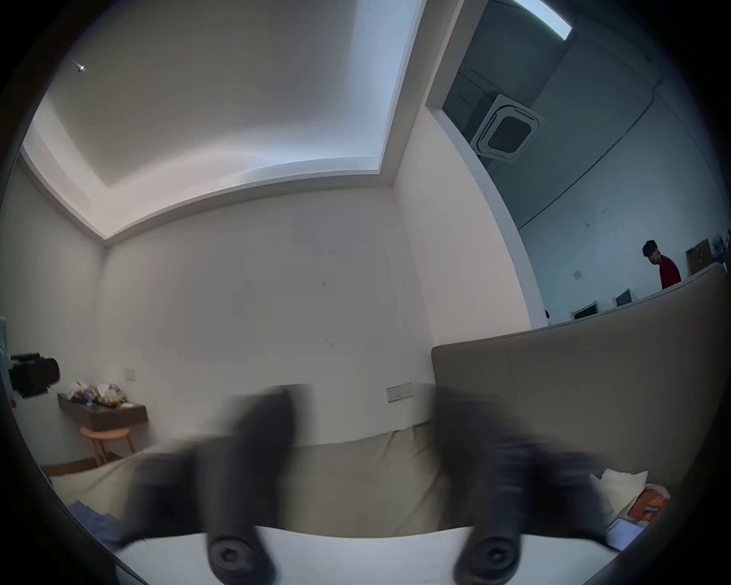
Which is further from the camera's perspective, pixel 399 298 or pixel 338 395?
pixel 399 298

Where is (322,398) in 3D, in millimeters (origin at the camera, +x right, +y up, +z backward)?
(-265, -646, -1208)

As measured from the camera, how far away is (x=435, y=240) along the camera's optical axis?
47.66 inches

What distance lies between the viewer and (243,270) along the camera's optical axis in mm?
1362

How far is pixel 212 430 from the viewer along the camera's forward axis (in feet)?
3.348

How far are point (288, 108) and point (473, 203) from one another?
1.457 metres

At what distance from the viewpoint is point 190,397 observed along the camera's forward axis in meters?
1.055

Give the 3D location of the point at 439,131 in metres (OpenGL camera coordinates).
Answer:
(0.392, 0.862, -0.900)

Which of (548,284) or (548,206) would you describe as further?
(548,284)

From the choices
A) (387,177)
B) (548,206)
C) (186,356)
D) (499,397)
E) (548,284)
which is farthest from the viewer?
(548,284)

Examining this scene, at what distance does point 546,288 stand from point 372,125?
5101mm

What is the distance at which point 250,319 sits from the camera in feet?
4.199

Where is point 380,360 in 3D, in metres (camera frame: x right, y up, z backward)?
(0.097, -0.429, -1.323)

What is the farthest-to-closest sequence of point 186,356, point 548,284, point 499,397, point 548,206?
1. point 548,284
2. point 548,206
3. point 186,356
4. point 499,397

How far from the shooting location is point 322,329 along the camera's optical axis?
4.372 feet

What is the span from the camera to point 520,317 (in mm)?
647

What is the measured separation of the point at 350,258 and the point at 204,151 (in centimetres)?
155.7

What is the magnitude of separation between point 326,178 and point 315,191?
15.5 centimetres

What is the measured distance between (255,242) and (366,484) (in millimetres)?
1612

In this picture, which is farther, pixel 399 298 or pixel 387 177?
pixel 387 177

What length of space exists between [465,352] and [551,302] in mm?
4871

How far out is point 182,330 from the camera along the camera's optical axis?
117.4 cm

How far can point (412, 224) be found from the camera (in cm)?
148.5
